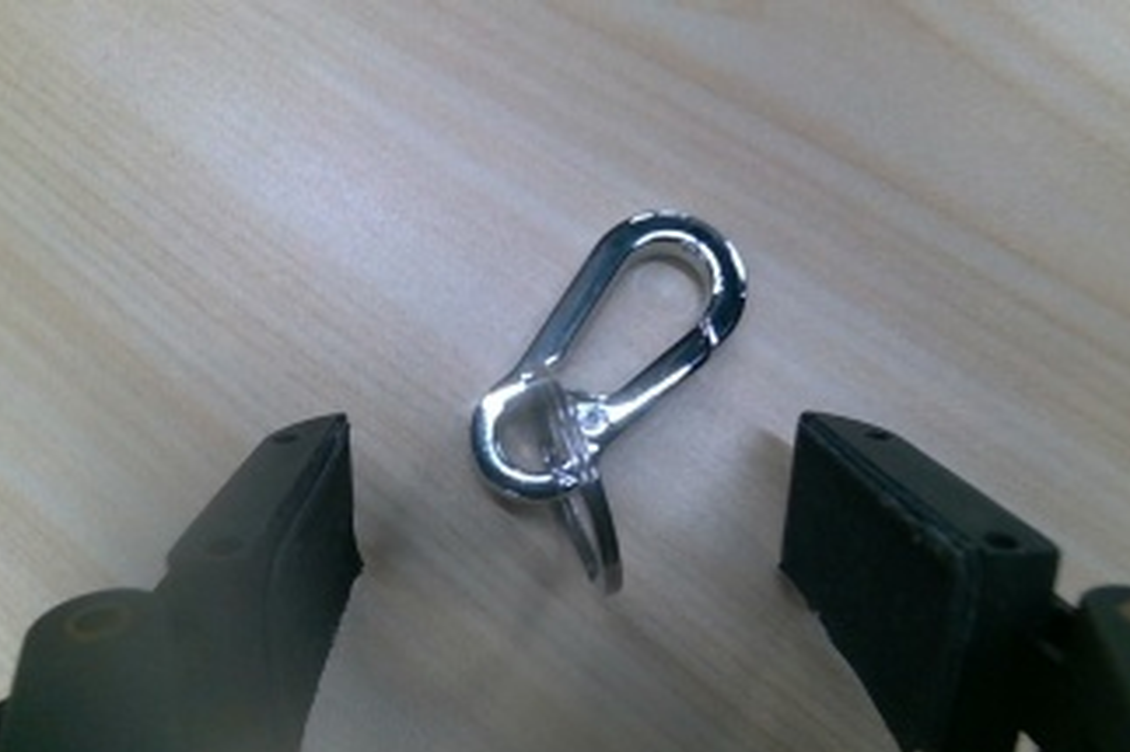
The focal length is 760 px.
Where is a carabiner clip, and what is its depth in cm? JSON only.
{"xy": [547, 428], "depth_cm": 11.2}
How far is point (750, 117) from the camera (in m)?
0.119
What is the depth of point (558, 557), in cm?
11.1
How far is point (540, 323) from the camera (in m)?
0.116
